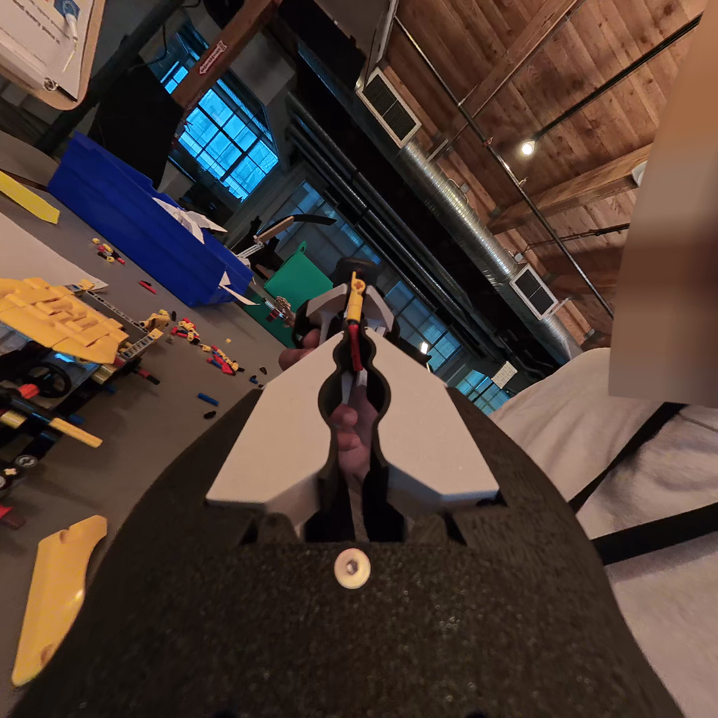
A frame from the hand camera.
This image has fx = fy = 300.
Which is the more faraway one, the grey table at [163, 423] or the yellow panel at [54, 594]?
grey table
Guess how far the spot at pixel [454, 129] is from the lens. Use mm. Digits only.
3191
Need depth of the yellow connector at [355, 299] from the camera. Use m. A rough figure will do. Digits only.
0.16
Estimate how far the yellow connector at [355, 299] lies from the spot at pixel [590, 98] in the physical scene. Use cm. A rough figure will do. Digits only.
341
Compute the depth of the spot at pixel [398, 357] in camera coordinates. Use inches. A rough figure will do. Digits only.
4
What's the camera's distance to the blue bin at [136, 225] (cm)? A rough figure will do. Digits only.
49
